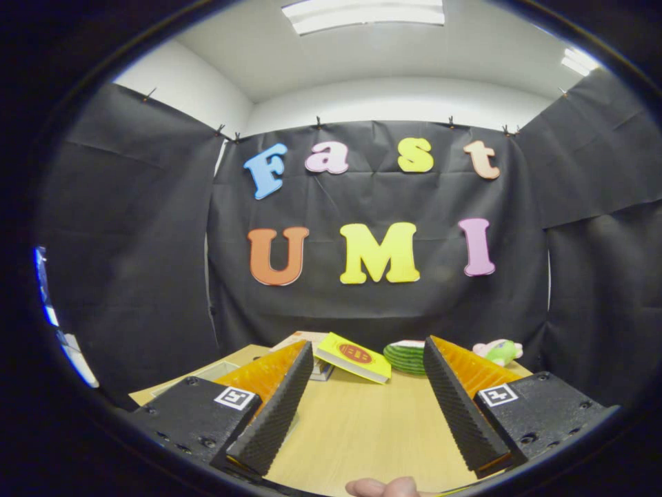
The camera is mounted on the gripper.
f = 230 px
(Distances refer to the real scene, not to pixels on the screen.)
| straight-line distance the spot at pixel (315,420) to the spot at pixel (385,215) | 0.956 meters |
| depth to the spot at pixel (356,296) | 0.987 meters |
| camera-to-spot at pixel (380,186) distance | 1.042 meters |
| measured distance the spot at pixel (380,186) to the spot at pixel (460,400) | 1.078 meters |
| the spot at pixel (315,420) depth estimate | 0.401 meters |
